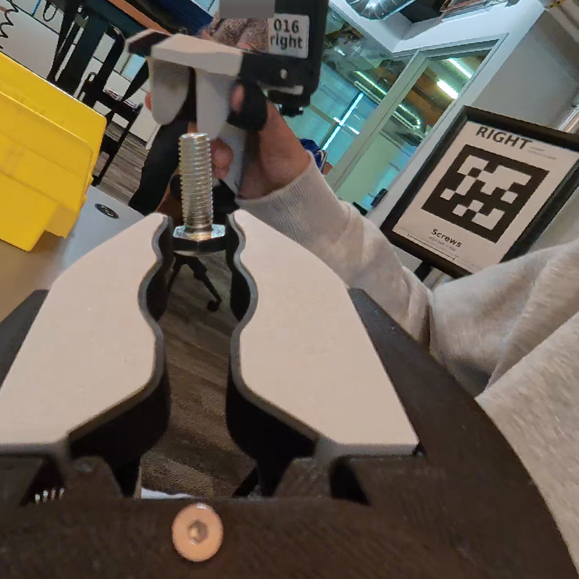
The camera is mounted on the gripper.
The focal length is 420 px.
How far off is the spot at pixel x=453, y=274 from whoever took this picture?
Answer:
Relative to the camera, the spot at pixel x=453, y=274 sits at a depth of 88.6 centimetres.
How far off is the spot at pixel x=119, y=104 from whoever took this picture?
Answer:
Relative to the camera, the spot at pixel x=119, y=104 sits at a depth of 234.3 centimetres.
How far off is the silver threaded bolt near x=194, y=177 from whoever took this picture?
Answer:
Relative to the camera, the silver threaded bolt near x=194, y=177 sits at a depth of 12.3 centimetres.
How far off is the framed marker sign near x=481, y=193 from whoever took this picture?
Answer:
Relative to the camera, the framed marker sign near x=481, y=193 sits at a depth of 88.3 centimetres.
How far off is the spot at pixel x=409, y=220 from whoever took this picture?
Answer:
Relative to the camera, the spot at pixel x=409, y=220 sits at a depth of 93.9 centimetres.
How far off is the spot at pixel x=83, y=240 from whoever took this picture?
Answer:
Relative to the camera, the spot at pixel x=83, y=240 sits at a depth of 38.3 centimetres.
